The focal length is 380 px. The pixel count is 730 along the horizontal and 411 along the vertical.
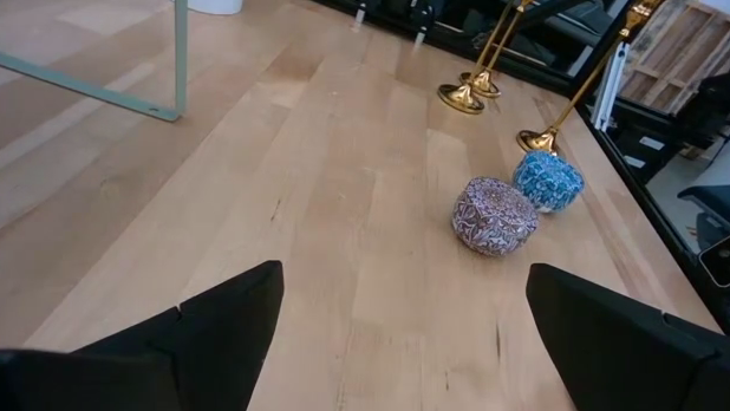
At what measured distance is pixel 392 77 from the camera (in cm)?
52.3

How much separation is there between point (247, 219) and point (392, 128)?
0.697 feet

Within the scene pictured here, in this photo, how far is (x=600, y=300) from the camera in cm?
7.8

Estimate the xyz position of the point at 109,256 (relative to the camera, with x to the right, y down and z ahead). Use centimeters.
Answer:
(-14.1, 2.8, 21.0)

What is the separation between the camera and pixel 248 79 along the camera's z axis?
0.398 m

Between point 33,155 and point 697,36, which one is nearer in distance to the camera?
point 33,155

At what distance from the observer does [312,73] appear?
0.454 m

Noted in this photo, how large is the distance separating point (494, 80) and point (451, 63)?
0.078m

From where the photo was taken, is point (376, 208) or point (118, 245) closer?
point (118, 245)

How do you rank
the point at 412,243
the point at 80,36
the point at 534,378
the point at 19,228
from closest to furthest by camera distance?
the point at 19,228 → the point at 534,378 → the point at 412,243 → the point at 80,36

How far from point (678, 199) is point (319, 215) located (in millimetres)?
2125

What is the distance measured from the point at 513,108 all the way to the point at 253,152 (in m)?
0.429

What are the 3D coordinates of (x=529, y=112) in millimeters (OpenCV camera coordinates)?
(257, -145, 593)

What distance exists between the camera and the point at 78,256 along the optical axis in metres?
0.205

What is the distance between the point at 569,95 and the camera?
2.357 feet

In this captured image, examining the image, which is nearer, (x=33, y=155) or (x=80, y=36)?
(x=33, y=155)

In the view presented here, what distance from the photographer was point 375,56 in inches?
22.01

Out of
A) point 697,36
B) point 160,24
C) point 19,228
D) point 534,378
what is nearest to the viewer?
point 19,228

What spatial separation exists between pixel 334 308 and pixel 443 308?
0.076m

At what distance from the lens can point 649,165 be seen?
0.777m

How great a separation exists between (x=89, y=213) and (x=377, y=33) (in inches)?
21.27

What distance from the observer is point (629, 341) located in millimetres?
69

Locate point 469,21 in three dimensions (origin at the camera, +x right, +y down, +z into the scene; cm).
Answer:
(29.5, -51.8, 107.7)
